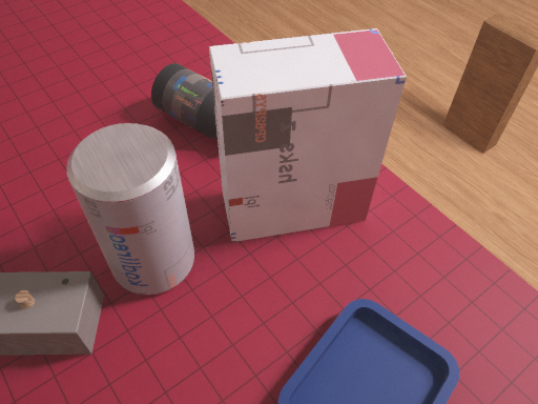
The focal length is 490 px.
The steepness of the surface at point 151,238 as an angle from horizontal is 90°.
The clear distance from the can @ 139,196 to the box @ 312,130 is 0.032 m.
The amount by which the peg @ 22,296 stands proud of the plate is 0.009 m.
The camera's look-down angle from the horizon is 52°.
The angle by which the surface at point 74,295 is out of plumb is 90°.
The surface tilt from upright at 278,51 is 90°.
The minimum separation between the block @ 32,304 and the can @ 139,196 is 0.013 m.
